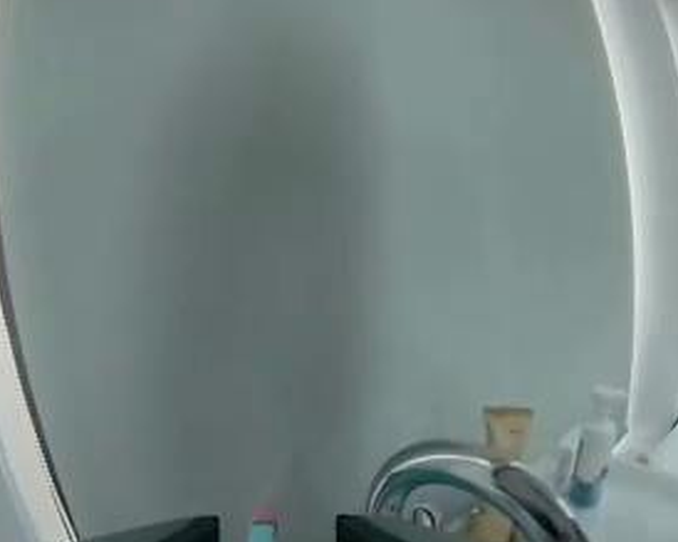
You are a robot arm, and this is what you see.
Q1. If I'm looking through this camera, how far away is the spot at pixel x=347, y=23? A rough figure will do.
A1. 460 millimetres

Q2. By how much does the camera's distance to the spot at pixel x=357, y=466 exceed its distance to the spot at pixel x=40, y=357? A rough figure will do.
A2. 176 millimetres

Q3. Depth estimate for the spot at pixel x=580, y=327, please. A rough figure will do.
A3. 752 millimetres

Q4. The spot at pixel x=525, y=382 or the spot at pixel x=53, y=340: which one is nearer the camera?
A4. The spot at pixel x=53, y=340

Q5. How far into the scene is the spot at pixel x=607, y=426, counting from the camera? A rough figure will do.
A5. 424 millimetres

